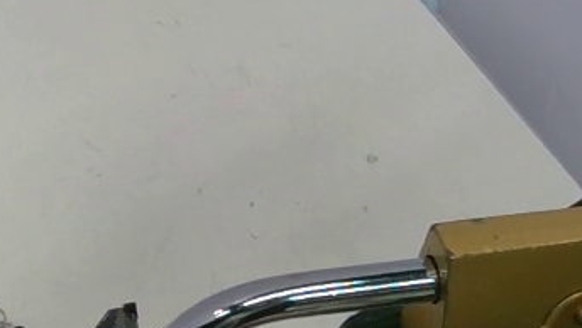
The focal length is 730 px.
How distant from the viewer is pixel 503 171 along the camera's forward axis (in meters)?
0.74

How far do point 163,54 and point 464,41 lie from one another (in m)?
0.34

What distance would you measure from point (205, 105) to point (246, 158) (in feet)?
0.20

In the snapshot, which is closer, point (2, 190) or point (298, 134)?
point (2, 190)

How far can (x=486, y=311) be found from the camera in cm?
12.4

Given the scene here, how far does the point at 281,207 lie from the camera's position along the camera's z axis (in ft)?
2.10

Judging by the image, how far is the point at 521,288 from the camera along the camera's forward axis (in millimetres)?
123

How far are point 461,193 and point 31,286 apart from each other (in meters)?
0.40

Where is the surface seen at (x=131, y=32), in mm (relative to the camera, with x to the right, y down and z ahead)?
(-148, -120, 677)

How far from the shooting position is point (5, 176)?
1.862 feet

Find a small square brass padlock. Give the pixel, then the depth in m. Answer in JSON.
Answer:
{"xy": [572, 288], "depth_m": 0.126}

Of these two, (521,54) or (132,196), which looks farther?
(521,54)

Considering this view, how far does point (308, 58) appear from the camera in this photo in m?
0.73

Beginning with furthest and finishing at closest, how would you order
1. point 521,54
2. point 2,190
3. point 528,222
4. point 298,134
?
point 521,54 > point 298,134 > point 2,190 > point 528,222

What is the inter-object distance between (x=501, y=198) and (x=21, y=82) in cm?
45.6

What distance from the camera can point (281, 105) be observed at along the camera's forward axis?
69.4cm

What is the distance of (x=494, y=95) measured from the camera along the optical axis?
786 millimetres

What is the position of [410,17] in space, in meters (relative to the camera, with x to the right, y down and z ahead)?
(0.120, -0.150, 0.804)
